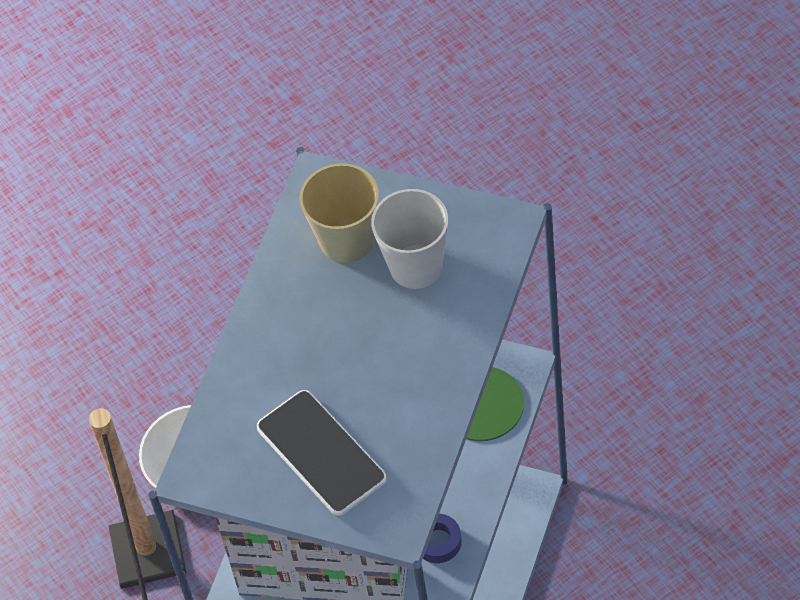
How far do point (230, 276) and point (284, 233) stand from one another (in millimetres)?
762

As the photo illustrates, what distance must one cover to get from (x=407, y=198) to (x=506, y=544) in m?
0.717

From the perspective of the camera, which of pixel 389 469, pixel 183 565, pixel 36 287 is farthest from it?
pixel 36 287

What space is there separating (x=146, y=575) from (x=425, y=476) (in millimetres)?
784

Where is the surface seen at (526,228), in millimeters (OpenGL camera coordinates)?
(141, 80, -2875)

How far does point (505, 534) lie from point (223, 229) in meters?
0.647

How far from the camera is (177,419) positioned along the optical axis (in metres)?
3.499

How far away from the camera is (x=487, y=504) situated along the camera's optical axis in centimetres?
304.9

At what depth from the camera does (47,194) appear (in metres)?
3.754

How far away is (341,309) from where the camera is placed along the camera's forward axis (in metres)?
2.838

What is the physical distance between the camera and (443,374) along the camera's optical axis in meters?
2.782

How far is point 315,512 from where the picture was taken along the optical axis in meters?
2.705

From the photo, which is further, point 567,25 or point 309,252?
point 567,25

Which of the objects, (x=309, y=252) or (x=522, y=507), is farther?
(x=522, y=507)

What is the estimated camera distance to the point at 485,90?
379.0 cm

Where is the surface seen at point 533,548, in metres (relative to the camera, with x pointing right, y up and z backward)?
(0.174, -0.324, -3.365)

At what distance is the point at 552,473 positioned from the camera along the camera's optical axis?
3.422 meters

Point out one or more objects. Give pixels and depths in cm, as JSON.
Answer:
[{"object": "cup", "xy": [411, 236], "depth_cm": 285.9}]
